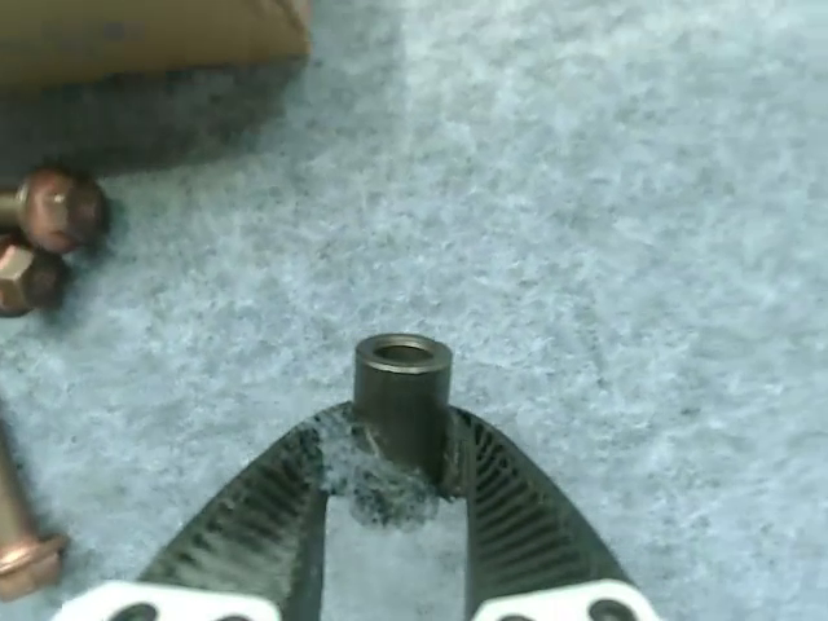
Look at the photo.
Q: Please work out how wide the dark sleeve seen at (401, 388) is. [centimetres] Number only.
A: 1.7
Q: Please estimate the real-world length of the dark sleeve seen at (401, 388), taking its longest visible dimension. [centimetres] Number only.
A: 2.4
